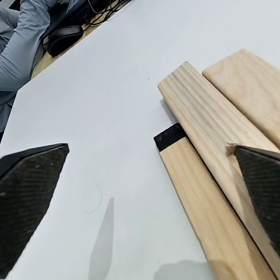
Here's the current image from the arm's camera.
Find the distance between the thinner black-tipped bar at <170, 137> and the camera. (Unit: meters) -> 0.160 m or so.
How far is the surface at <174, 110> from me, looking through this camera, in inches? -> It's 6.3 in away.
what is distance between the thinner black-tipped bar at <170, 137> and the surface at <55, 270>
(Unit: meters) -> 0.162 m
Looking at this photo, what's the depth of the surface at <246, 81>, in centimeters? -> Looks like 13.8 cm.
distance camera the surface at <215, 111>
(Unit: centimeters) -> I'd say 13.7 cm.
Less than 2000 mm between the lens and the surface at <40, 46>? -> Yes
